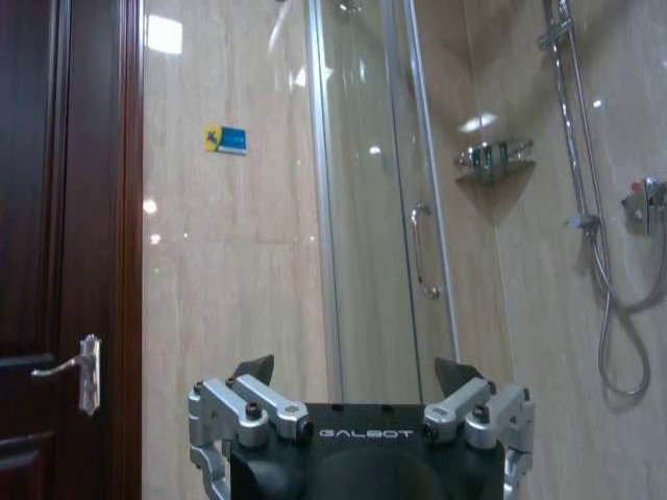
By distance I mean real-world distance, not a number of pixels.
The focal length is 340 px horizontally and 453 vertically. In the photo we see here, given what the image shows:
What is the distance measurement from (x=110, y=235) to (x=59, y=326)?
21.6cm

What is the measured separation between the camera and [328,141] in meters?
1.192

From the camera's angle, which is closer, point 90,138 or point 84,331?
point 84,331

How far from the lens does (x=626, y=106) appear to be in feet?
3.776

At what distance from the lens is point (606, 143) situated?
119.8 centimetres

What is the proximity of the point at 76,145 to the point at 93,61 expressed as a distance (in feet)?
0.668

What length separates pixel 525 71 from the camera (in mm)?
1456

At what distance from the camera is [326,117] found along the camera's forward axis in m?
1.201

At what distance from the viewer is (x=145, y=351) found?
0.864m

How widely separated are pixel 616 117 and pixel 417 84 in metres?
0.864

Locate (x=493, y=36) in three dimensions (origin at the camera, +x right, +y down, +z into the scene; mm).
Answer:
(732, -766, 1598)

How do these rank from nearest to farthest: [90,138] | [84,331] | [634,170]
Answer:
[84,331]
[90,138]
[634,170]

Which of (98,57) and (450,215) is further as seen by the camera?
(450,215)

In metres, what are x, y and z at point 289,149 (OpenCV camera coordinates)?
(-0.166, -0.261, 1.140)

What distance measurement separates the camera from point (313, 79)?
47.69 inches

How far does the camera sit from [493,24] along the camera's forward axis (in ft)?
5.246

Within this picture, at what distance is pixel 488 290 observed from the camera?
147.2 centimetres

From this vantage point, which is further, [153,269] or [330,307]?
[330,307]

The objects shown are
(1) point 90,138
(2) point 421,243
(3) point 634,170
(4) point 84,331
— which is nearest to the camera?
(2) point 421,243

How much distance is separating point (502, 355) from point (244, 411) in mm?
1520

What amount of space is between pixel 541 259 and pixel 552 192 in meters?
0.206

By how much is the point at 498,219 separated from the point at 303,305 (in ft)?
3.251

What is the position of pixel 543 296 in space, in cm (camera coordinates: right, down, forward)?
(82.1, 13.0, 135.4)
